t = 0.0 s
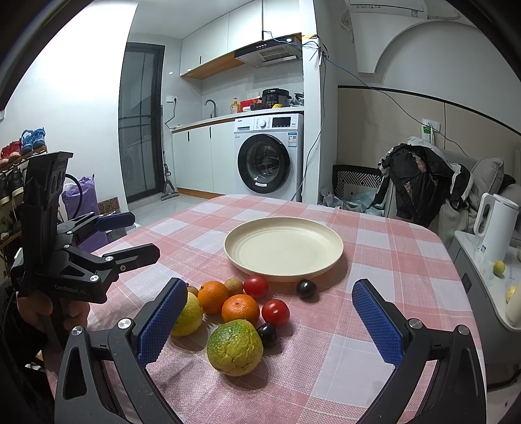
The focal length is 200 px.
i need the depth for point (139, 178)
202.9 cm

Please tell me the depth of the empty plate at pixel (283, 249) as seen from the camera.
33.2 cm

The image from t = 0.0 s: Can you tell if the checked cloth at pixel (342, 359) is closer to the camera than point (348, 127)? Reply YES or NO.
YES

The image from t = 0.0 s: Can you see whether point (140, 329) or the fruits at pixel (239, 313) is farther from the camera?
the fruits at pixel (239, 313)

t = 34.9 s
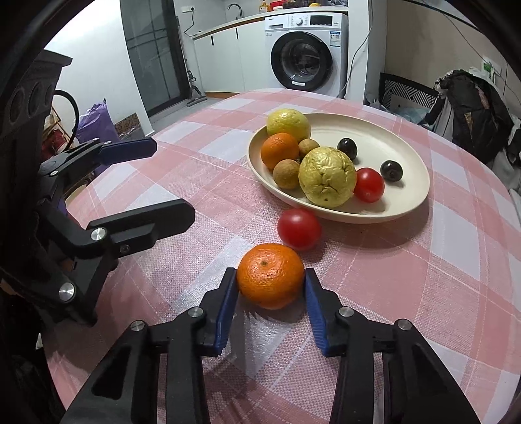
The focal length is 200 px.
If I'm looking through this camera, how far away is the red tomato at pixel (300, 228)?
12.7 cm

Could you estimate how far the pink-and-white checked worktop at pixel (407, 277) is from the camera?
11.8 cm

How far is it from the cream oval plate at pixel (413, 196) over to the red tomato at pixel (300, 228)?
12.6 cm

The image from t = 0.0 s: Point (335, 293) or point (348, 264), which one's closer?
point (335, 293)

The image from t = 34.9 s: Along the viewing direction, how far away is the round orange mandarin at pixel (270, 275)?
10.4 cm

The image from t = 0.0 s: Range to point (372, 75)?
144.7 cm

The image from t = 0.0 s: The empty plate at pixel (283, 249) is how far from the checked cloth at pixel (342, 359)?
20.8 cm

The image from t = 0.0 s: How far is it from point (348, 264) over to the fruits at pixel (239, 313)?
19.3 cm

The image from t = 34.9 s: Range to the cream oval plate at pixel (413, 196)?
15.3 cm

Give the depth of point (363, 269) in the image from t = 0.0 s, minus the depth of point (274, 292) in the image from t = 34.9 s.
17.5 cm

